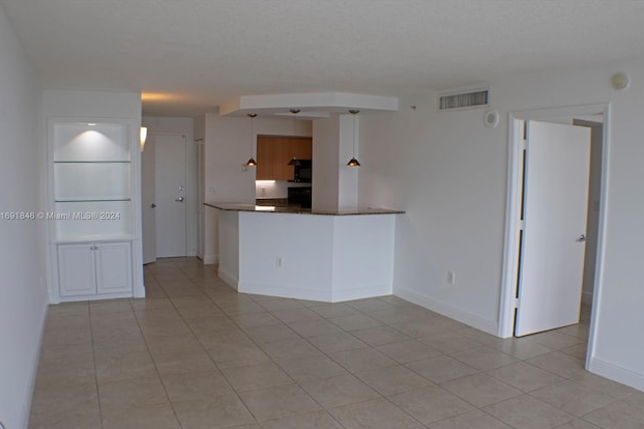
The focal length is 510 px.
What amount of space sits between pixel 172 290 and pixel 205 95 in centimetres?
245

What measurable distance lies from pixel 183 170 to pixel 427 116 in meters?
4.73

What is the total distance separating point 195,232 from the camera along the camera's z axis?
29.1ft

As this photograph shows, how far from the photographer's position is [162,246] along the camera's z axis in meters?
8.72

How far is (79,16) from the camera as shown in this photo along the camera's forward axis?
285cm

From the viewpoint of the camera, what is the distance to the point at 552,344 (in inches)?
182

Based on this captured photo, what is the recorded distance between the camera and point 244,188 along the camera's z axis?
831cm

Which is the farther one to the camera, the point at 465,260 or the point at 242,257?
the point at 242,257

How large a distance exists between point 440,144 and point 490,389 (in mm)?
2698

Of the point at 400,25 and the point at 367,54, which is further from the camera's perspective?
the point at 367,54

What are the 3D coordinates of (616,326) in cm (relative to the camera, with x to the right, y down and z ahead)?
(220, 84, 379)

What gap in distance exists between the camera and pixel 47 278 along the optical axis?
5.52 metres

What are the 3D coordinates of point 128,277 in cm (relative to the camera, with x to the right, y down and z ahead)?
(-227, 74, 594)

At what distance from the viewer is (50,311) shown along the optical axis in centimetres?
536

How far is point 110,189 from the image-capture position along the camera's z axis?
6.14 meters

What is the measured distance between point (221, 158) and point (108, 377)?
192 inches

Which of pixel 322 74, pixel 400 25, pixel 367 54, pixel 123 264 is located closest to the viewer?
pixel 400 25

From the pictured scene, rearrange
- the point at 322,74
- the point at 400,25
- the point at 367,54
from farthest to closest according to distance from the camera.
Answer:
1. the point at 322,74
2. the point at 367,54
3. the point at 400,25

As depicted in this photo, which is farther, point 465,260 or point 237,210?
point 237,210

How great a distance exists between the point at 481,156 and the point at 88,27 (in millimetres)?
3557

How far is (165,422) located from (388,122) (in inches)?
174

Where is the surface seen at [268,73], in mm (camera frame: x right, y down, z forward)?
(-475, -1258, 4510)

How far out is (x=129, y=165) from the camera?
19.7 ft
